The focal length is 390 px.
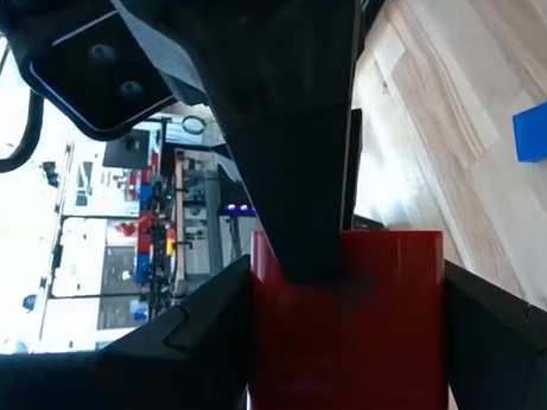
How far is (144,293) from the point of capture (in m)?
3.946

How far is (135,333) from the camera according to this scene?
0.065 metres

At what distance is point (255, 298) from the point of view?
7.8 centimetres

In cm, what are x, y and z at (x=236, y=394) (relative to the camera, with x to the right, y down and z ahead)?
(-0.6, 3.3, 6.7)

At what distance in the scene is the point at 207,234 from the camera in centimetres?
383.9

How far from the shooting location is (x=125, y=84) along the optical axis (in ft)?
0.514

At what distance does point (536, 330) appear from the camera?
0.193ft

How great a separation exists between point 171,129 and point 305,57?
454.2 cm

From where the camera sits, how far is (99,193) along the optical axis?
4.185 metres

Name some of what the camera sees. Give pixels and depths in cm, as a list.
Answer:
- red block (347, 312): 7.9 cm

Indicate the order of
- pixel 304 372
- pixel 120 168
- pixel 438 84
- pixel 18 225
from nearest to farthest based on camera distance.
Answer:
1. pixel 304 372
2. pixel 438 84
3. pixel 18 225
4. pixel 120 168

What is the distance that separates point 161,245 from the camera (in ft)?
12.924

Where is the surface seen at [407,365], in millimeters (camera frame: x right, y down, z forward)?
(28, 33, 76)

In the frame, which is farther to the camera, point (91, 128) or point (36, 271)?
point (36, 271)

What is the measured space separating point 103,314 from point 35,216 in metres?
1.155

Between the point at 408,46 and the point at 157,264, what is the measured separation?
375.0 cm

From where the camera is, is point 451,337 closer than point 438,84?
Yes

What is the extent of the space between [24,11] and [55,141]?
4664 millimetres
